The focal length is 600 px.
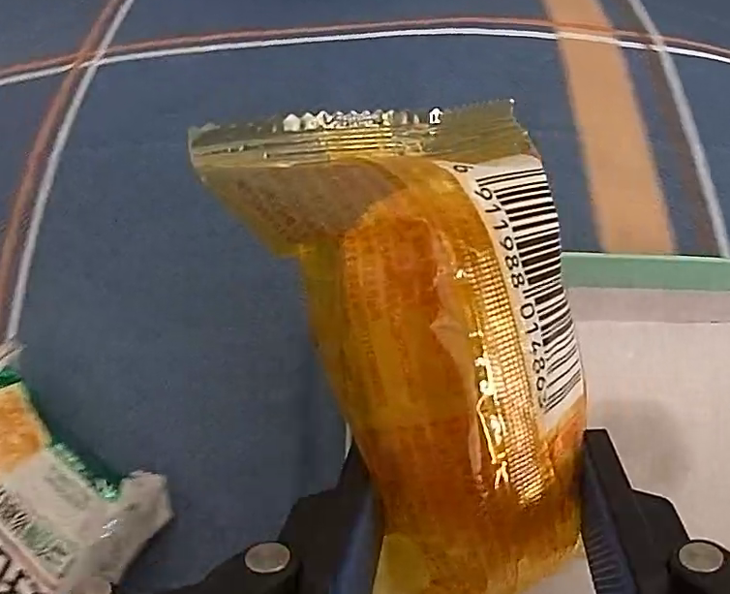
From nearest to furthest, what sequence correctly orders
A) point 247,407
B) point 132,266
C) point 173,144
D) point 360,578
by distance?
point 360,578, point 247,407, point 132,266, point 173,144

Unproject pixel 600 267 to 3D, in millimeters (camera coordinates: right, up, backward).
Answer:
(62, 8, -149)

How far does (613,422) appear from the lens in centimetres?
14.7

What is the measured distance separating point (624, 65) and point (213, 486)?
0.689ft

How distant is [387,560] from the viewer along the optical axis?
0.320 feet

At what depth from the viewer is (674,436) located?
144mm

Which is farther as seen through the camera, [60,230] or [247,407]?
[60,230]

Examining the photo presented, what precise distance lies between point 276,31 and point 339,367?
179 millimetres

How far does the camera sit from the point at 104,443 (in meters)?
0.15

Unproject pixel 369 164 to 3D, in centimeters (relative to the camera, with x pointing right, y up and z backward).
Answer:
(0.0, 2.1, -9.1)

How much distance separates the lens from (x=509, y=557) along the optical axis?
3.71 inches

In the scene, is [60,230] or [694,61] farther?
[694,61]

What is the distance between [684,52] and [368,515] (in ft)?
0.75

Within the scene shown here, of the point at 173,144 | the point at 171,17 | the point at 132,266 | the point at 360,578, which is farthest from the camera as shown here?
the point at 171,17

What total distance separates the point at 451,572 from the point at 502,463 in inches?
0.86

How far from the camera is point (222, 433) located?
0.15 m

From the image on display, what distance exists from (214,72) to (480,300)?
6.74 inches

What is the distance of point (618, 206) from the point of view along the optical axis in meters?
0.18

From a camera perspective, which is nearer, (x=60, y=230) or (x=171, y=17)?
(x=60, y=230)

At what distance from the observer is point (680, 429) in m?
0.14

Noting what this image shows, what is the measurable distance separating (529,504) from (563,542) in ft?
0.05

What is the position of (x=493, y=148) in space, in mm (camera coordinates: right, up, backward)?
(22, 26, -99)

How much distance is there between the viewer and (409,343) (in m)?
0.09
